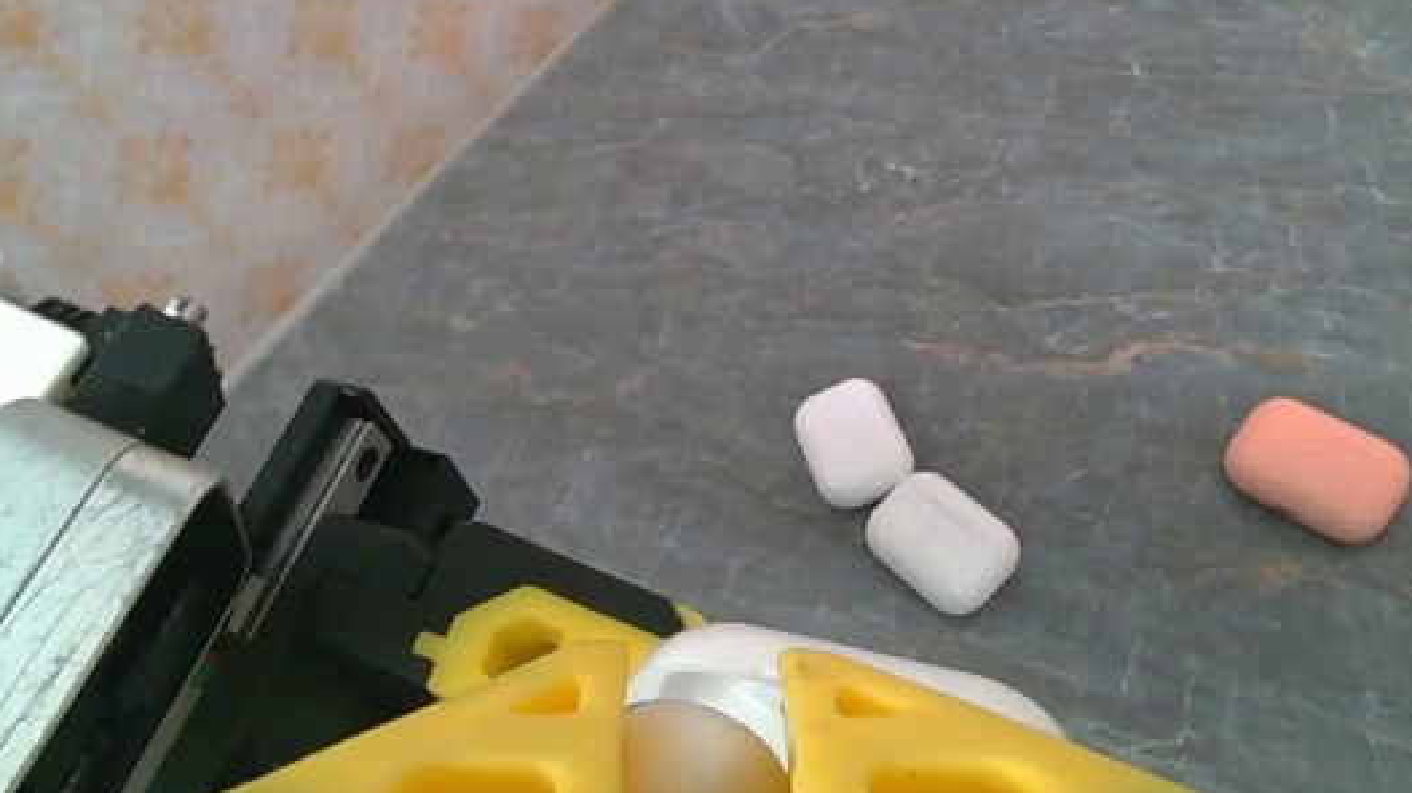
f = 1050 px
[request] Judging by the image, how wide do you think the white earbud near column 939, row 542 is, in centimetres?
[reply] roughly 5.7 cm
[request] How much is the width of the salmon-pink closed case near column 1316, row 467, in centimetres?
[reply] roughly 4.2 cm
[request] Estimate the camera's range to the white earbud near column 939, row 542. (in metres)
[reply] roughly 0.426 m
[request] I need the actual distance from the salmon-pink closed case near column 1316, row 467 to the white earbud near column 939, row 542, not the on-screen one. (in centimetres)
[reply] roughly 14.6 cm
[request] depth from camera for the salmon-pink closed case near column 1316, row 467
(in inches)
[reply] roughly 15.6 in
